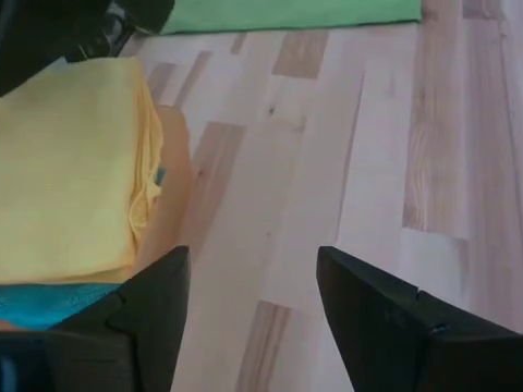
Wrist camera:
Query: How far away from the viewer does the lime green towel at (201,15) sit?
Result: 43.0 centimetres
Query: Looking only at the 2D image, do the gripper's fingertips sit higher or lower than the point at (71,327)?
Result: higher
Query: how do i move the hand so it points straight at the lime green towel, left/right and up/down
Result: left by 3.5 centimetres, up by 11.4 centimetres
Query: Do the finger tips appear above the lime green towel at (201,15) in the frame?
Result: no
